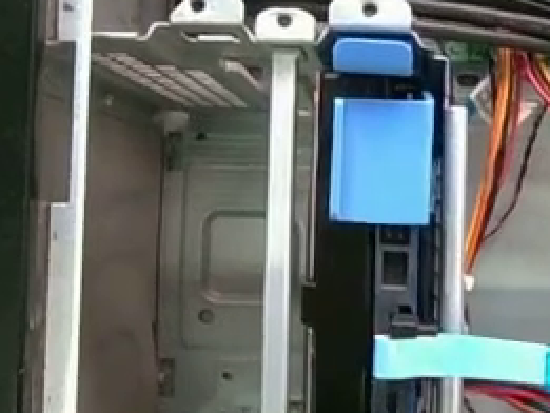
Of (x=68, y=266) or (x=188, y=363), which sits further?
(x=188, y=363)

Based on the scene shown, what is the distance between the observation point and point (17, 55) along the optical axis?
165 mm

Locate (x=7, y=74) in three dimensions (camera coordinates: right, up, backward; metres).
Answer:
(-0.049, 0.025, -0.165)

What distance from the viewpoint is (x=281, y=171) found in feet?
0.588

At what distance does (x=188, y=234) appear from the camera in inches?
13.16

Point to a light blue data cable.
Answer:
(529, 378)

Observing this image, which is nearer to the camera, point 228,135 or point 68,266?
point 68,266

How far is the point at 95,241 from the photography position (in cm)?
25.6

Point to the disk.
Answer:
(363, 357)

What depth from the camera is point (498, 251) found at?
0.323 m

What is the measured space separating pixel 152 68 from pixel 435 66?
0.266ft

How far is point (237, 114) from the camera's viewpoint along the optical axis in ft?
1.086

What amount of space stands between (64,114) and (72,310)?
0.127ft

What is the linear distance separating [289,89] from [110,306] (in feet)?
0.385

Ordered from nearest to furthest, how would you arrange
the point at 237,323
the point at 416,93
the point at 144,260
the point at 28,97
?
the point at 28,97 < the point at 416,93 < the point at 144,260 < the point at 237,323

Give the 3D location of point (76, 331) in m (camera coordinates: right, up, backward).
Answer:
(-0.038, -0.024, -0.173)

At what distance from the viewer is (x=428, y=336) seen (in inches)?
6.50

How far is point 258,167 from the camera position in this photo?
0.331 meters
